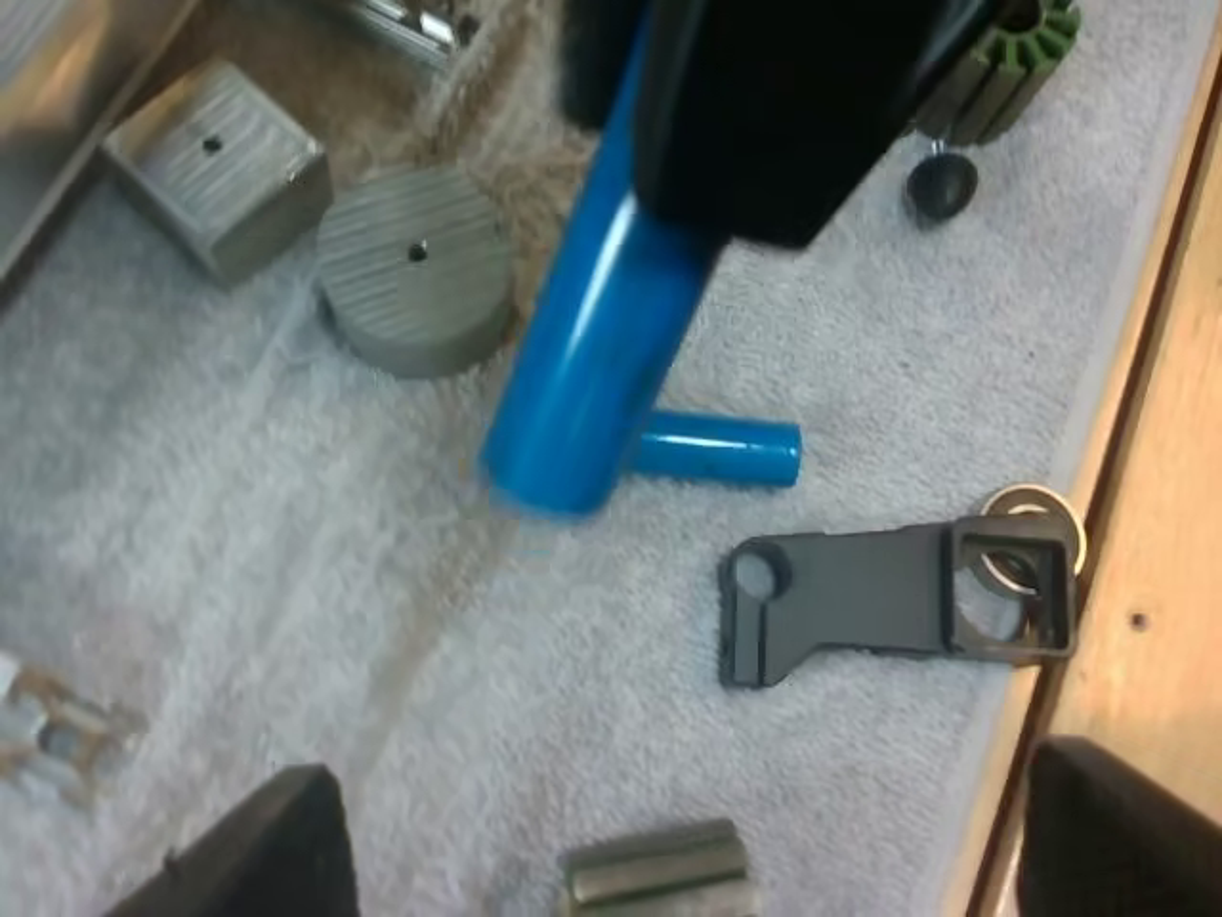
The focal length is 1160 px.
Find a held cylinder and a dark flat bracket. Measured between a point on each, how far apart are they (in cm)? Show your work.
Held cylinder: at (594, 325), depth: about 13.4 cm
Dark flat bracket: at (892, 595), depth: about 30.5 cm
Offset in the image plane: about 8.7 cm
Depth offset = 30.5 - 13.4 = 17.1 cm
Straight-line distance = sqrt(offset in the image plane^2 + depth offset^2) = sqrt(8.7^2 + 17.1^2) = 19.2 cm
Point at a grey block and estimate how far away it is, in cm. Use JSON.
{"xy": [216, 165], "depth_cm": 29.6}
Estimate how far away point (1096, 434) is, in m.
0.340
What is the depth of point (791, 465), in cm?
31.0
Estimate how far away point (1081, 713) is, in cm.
31.7
